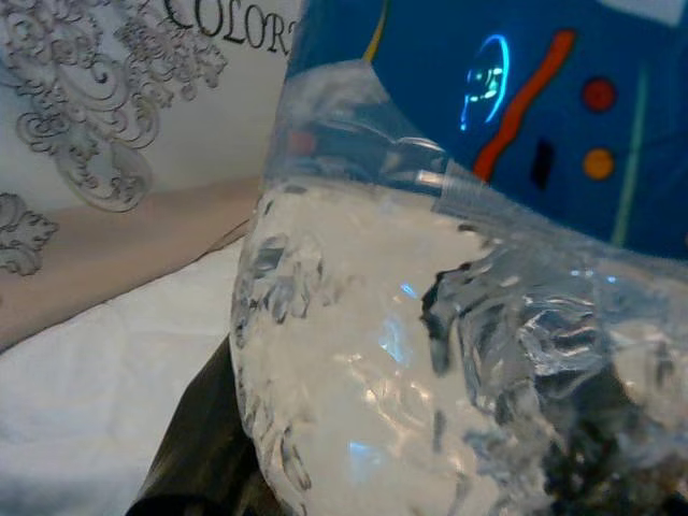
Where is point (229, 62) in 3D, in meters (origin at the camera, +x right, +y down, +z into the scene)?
(-0.151, -0.248, 0.570)

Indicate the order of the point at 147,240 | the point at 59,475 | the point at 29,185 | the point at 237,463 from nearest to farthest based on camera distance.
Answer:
the point at 237,463, the point at 59,475, the point at 29,185, the point at 147,240

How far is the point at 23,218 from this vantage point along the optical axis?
14.07 inches

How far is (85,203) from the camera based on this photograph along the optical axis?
0.412m

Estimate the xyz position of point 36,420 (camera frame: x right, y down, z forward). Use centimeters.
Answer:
(-21.0, 11.4, 29.6)

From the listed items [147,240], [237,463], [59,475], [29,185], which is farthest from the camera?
[147,240]

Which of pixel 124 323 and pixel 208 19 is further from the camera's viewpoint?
pixel 208 19

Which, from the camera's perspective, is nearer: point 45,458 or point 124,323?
point 45,458

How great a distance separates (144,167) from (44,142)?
0.358 ft

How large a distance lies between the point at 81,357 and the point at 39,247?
0.342ft

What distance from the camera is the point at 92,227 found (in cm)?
41.7

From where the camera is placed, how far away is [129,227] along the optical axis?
0.455m

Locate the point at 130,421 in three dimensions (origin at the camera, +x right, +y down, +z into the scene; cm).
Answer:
(-15.1, 11.9, 30.6)

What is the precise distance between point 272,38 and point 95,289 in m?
0.445

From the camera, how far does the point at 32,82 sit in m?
0.359

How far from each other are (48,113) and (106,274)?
0.149m

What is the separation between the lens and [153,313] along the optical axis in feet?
1.336

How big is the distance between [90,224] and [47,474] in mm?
224

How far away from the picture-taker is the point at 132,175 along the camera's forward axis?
18.23 inches

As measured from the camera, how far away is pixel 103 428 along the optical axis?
300mm

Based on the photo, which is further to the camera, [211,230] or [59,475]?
[211,230]

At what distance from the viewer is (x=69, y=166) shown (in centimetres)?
39.6

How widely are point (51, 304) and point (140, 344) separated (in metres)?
0.080
